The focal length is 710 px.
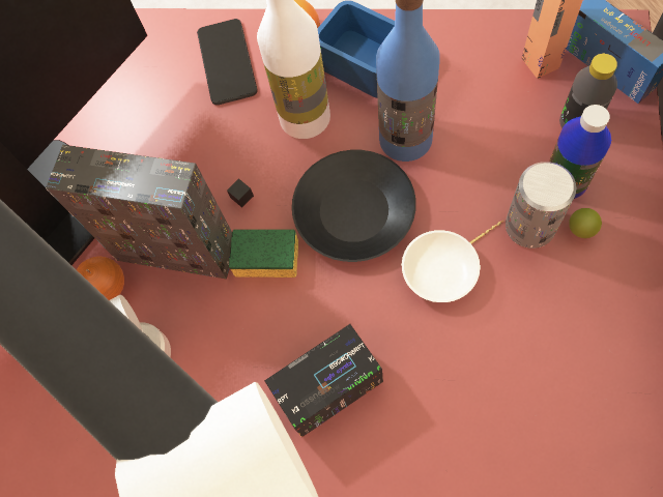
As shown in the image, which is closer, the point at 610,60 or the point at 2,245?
the point at 2,245

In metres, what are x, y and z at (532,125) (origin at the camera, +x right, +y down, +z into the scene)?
(0.286, -0.174, 1.013)

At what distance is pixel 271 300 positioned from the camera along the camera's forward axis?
94.6 centimetres

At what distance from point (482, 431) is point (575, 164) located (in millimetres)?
346

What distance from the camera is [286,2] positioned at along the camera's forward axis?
81.1 cm

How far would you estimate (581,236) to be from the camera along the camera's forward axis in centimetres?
92.4

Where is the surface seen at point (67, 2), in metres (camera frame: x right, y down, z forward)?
(-0.316, -0.295, 0.846)

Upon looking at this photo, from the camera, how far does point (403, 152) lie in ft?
3.24

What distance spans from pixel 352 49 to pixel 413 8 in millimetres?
342

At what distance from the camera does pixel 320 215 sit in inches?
38.70

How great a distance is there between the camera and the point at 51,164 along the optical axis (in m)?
1.04

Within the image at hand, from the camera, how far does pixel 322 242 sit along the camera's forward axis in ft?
3.14

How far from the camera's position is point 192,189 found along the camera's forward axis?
780 millimetres

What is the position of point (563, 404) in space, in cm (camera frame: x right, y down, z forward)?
(28.0, 18.9, 86.5)

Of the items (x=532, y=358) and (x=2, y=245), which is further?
(x=532, y=358)

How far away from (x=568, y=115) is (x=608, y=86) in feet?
0.26

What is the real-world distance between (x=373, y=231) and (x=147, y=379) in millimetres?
717

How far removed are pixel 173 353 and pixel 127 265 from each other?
147mm

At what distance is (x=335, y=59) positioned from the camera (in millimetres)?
1030

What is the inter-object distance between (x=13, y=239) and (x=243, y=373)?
2.128 ft
